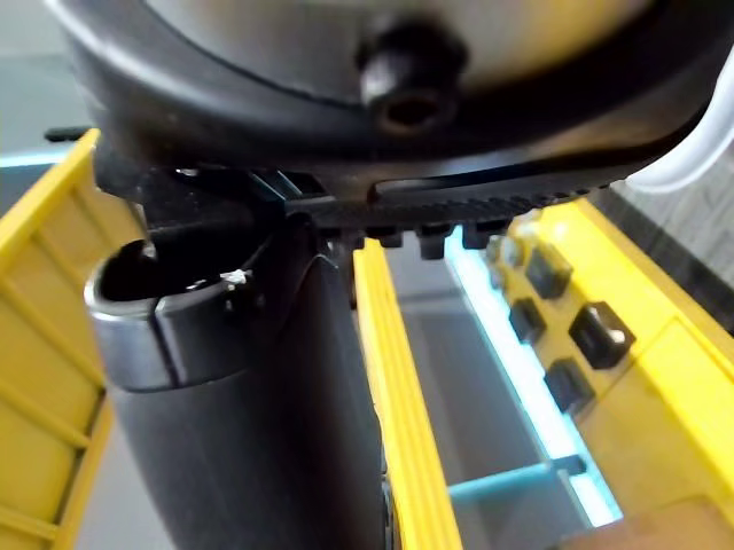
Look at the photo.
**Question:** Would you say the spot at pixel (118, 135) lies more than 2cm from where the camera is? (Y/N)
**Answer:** Y

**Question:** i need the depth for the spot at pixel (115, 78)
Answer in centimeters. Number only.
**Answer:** 4.9

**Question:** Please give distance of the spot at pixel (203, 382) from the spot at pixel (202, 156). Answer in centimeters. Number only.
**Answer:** 3.7

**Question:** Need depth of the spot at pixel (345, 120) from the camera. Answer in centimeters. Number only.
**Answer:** 5.2

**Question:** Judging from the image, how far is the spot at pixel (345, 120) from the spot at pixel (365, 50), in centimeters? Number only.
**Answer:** 1.0

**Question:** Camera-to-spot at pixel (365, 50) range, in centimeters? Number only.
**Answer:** 4.6

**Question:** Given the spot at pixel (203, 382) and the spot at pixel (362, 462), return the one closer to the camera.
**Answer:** spot at pixel (203, 382)

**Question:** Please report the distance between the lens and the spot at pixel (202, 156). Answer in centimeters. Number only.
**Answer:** 5.8

